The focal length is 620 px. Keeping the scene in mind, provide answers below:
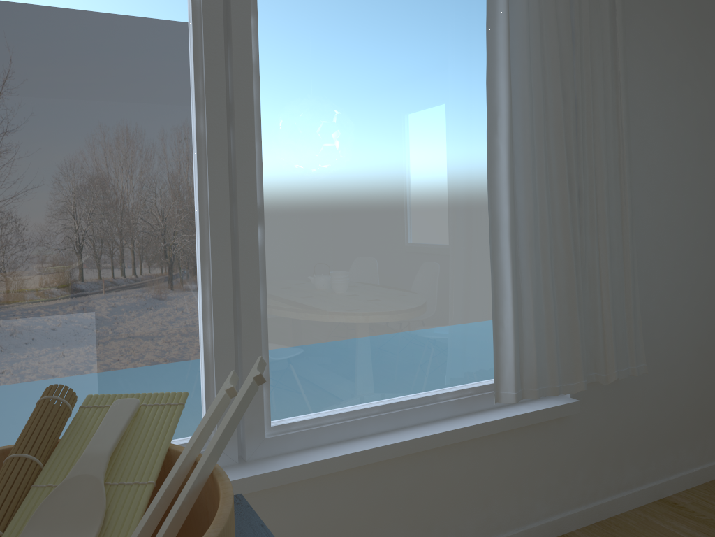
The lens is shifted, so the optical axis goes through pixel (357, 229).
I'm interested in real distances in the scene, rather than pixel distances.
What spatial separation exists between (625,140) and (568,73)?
41 cm

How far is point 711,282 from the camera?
2.95 metres

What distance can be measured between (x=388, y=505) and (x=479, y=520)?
1.37ft

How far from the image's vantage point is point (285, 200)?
2.05m

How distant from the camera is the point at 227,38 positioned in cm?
196

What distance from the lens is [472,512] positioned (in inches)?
90.5

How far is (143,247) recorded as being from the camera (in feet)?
6.02

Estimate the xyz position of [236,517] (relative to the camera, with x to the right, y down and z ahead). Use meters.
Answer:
(-0.15, 0.35, 0.76)

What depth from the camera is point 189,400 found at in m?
1.90

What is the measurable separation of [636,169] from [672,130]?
0.99 ft

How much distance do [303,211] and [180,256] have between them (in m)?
0.43

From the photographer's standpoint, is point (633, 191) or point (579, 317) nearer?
point (579, 317)

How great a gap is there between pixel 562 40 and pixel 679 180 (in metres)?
0.96

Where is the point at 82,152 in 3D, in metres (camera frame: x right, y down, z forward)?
(-0.78, -0.22, 1.76)

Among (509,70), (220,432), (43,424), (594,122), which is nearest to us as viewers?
(220,432)

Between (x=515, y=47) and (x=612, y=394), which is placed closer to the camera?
(x=515, y=47)

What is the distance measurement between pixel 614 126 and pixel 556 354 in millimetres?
979

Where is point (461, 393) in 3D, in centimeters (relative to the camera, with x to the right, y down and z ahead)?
(40, 63, 237)

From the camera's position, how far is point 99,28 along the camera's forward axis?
69.9 inches

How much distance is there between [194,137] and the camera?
1904 millimetres

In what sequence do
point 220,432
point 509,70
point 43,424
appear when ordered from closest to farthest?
1. point 220,432
2. point 43,424
3. point 509,70

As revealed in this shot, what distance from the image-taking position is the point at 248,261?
1.95m

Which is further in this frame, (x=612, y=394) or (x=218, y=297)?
(x=612, y=394)
